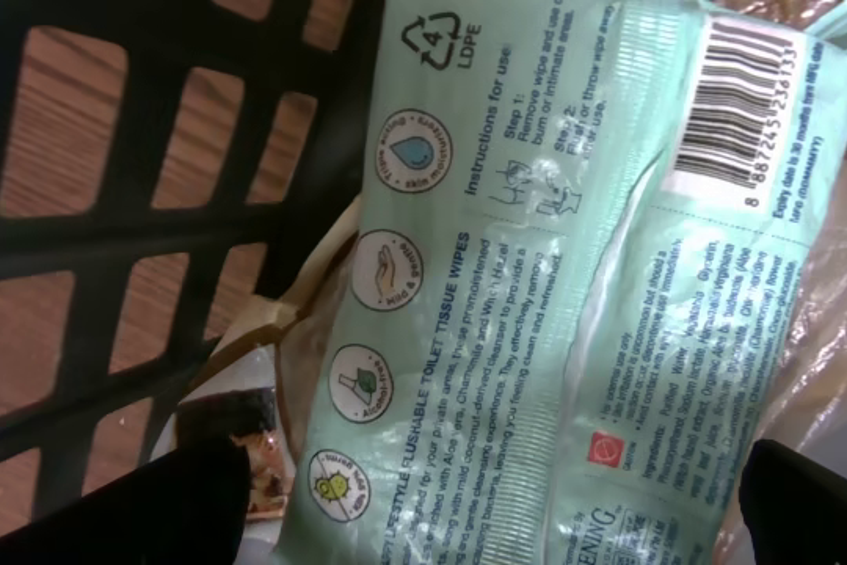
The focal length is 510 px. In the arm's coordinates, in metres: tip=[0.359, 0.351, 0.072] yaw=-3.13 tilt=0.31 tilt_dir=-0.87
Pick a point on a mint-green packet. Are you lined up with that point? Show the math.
Mint-green packet: pixel (610, 135)
Spot straight below the gripper: (480, 463)
Error right in the image ~ 0.020 m
Error up in the image ~ 0.059 m
Image right, in the arm's axes = (cos(yaw), sin(yaw)) = (cos(-3.13), sin(-3.13)) = (-1.000, -0.012)
Image up, in the arm's axes = (-sin(yaw), cos(yaw)) = (0.012, -1.000)
Move = error right * image right + error up * image up = 0.020 * (-1.000, -0.012) + 0.059 * (0.012, -1.000) = (-0.019, -0.059) m
New position = tip + move = (0.359, 0.351) + (-0.019, -0.059) = (0.340, 0.292) m
Length of the move = sqrt((-0.019)**2 + (-0.059)**2) = 0.062 m
Lined up (within 0.02 m)? 0.062 >= 0.02, so no
